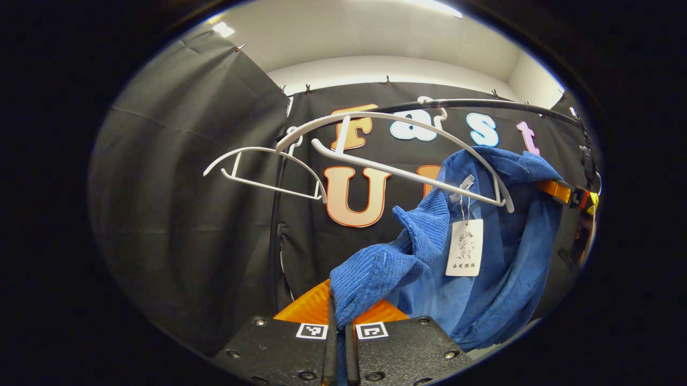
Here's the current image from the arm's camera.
Of point (368,66) and point (241,224), the lower depth value goes to point (241,224).
Measured from the camera, the closer of point (409,76) and point (305,75) is point (409,76).
In terms of distance to the camera, between point (255,274) and point (276,111) the larger belongs to point (276,111).
In this image, the depth of point (242,98) is roughly 58.4 centimetres.
